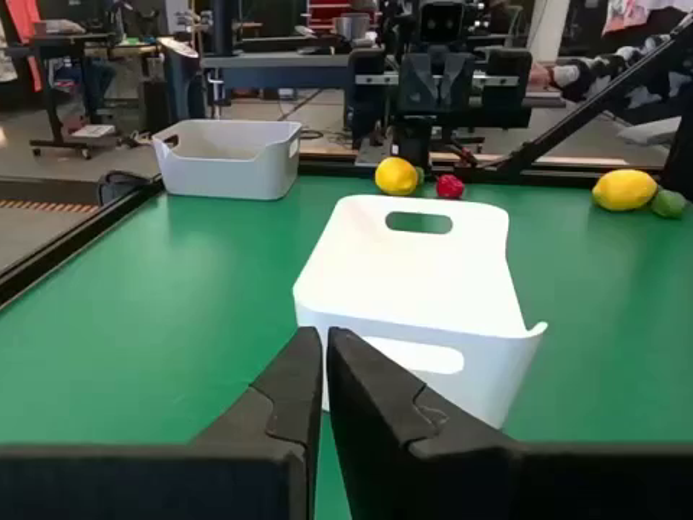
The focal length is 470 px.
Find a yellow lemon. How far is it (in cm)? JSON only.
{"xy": [625, 188], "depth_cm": 56.4}
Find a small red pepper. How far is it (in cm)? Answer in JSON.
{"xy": [448, 182], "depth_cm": 62.2}
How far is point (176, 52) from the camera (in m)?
1.635
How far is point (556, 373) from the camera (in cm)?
32.0
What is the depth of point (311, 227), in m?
0.551
